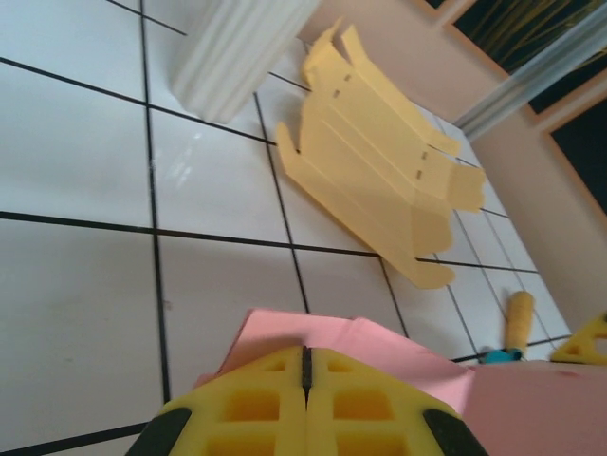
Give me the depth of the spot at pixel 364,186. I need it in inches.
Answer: around 15.0 in
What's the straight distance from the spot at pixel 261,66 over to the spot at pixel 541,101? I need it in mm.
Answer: around 632 mm
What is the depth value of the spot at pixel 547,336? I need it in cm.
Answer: around 48.4 cm
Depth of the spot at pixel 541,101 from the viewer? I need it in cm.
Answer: around 67.0 cm
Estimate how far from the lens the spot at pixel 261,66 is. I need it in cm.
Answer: around 25.4 cm
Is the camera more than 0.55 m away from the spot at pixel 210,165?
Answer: nope
